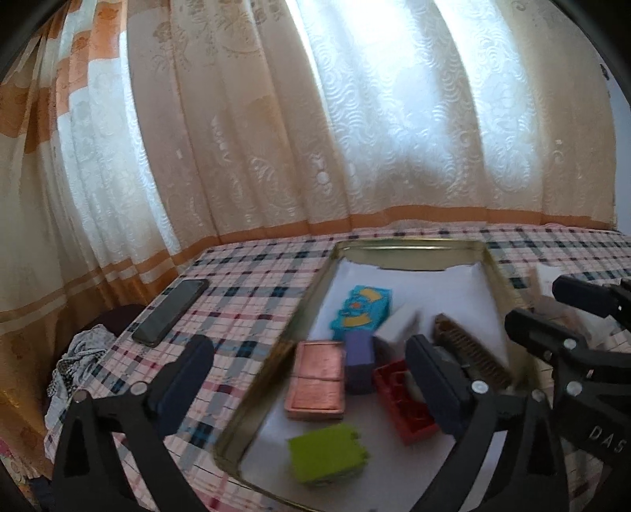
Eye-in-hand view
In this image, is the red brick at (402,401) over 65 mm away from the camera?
Yes.
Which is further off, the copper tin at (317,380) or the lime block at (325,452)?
The copper tin.
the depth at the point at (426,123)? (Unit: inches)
Around 12.6 in.
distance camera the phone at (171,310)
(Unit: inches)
Around 13.2 in.
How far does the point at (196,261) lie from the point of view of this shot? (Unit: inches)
Around 20.2 in.
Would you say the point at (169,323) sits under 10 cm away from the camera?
No.
